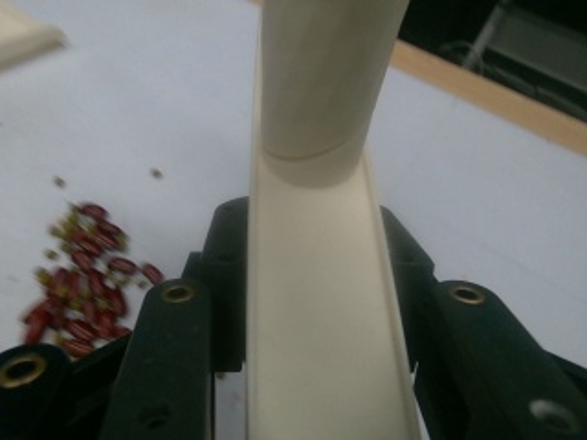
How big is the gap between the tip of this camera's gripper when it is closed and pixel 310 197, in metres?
0.03

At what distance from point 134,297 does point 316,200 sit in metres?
0.13

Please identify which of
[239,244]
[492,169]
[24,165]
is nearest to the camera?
[239,244]

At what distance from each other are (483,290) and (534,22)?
1576 millimetres

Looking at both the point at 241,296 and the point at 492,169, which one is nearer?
the point at 241,296

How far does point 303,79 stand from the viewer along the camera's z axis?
2.97 inches

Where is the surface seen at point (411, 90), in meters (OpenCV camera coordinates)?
(0.102, -0.113, 0.354)

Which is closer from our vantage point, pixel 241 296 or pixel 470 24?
pixel 241 296

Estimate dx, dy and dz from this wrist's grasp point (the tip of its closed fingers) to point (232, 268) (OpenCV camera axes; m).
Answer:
(-0.014, 0.003, -0.032)

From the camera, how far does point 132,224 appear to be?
21.4 cm

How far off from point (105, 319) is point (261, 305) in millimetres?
132

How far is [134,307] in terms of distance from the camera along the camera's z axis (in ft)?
0.61

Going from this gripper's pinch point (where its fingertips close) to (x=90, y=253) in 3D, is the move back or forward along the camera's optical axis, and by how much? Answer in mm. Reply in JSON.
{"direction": "forward", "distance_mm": 83}

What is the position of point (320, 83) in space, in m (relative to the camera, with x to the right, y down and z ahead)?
(0.005, -0.026, 0.076)

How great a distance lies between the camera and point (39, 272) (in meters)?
0.18

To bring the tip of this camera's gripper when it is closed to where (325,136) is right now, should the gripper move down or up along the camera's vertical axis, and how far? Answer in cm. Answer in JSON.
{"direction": "up", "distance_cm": 2.4}

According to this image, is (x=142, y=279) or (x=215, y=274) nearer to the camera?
(x=215, y=274)

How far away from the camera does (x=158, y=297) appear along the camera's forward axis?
69 mm

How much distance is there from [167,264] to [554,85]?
1.59 metres

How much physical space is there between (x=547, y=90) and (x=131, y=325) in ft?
5.49

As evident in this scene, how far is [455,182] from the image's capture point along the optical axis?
0.29m

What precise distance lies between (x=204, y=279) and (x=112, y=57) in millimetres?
294

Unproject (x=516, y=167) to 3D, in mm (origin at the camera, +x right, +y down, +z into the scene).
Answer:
(169, -40, 314)

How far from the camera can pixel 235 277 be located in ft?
0.26

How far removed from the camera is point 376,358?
70mm

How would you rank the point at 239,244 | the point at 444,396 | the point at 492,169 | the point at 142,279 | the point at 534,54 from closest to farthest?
the point at 444,396 < the point at 239,244 < the point at 142,279 < the point at 492,169 < the point at 534,54

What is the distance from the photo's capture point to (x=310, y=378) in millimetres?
68
